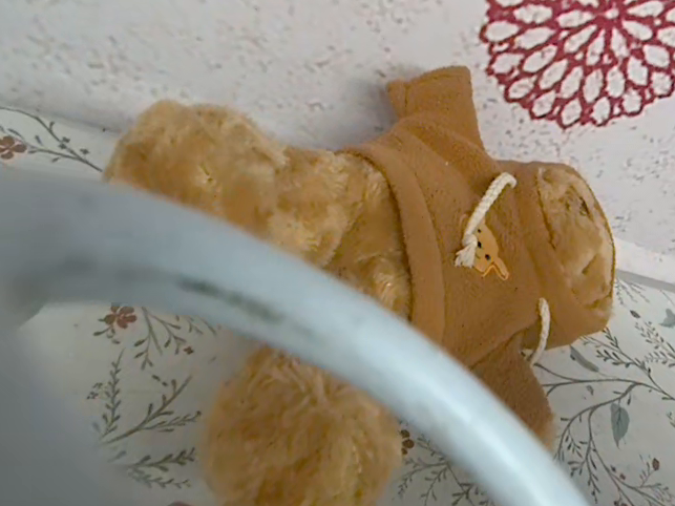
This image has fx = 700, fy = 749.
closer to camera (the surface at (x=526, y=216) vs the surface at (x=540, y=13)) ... the surface at (x=526, y=216)
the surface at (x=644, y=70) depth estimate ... 46 cm
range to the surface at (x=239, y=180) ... 27 cm
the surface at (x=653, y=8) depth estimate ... 42 cm
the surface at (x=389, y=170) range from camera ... 34 cm
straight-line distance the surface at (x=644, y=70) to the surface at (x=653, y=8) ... 5 cm
